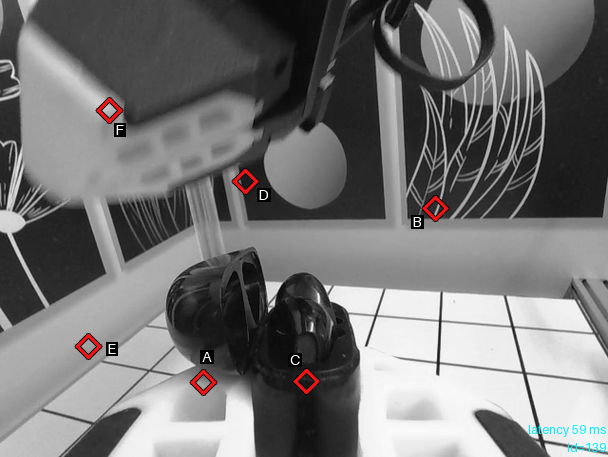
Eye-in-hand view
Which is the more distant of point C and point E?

point E

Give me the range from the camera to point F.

3.3 inches

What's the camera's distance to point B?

27.3 inches

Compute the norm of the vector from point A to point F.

2.5 inches

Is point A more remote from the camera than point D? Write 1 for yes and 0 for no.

0

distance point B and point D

15.6 inches

